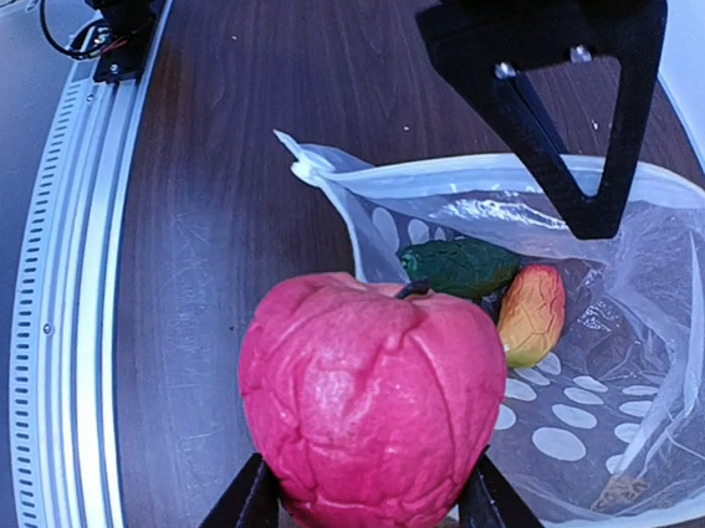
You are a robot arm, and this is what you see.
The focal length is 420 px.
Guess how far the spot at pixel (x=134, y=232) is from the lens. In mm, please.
369 mm
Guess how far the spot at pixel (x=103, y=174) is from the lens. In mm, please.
387 mm
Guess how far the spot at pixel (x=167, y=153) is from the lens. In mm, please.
398 mm
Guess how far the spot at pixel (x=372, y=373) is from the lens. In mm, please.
69 mm
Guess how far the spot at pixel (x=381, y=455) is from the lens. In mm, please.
69 mm
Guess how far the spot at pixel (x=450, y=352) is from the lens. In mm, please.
73 mm
